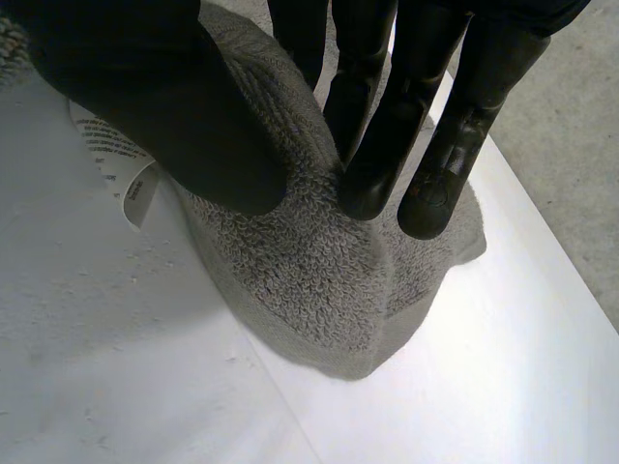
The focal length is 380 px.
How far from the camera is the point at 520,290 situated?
34.9cm

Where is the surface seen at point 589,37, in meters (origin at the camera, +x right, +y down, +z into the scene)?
(0.352, -0.238, 0.469)

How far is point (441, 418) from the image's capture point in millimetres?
198

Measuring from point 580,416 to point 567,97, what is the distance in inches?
15.53

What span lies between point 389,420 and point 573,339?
1.055ft

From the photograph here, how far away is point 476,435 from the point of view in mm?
210

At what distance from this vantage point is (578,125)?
50.1cm

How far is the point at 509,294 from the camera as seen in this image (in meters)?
0.327

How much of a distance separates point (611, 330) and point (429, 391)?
48.1 centimetres

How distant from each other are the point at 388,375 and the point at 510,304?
0.186 metres

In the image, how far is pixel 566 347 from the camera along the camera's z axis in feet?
1.203

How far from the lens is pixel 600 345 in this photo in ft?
1.470

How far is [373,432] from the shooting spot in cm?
16.7

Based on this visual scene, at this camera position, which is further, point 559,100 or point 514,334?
point 559,100

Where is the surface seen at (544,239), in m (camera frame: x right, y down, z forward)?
(0.312, 0.014, 0.495)

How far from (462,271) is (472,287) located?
0.014 metres

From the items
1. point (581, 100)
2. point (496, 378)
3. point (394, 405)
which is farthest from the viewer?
point (581, 100)

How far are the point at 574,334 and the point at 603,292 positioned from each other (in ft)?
0.649

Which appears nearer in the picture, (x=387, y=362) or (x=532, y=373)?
(x=387, y=362)

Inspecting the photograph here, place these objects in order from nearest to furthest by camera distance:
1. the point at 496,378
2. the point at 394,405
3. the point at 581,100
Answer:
the point at 394,405, the point at 496,378, the point at 581,100

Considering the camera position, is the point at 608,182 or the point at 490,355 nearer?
the point at 490,355

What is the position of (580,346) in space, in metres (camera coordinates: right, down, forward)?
(0.290, 0.125, 0.398)

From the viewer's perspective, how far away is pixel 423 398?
0.643 feet
